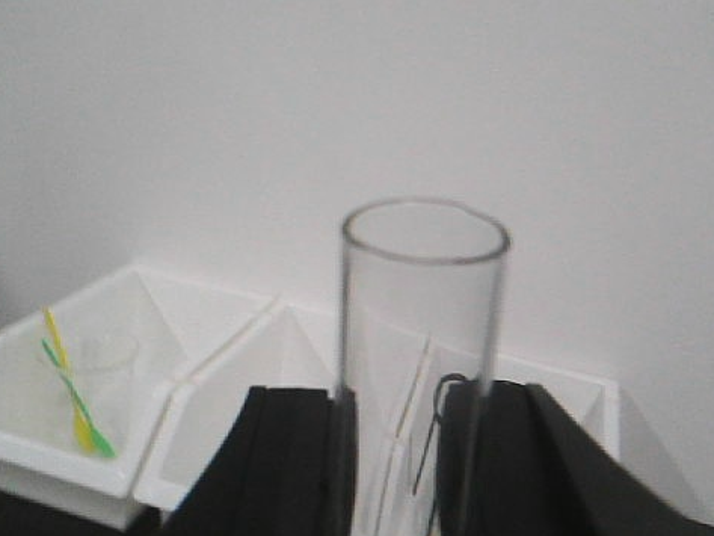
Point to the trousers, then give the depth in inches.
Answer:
no trousers in view
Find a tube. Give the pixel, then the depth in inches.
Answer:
[423, 340], 4.3 in
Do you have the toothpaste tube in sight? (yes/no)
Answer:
no
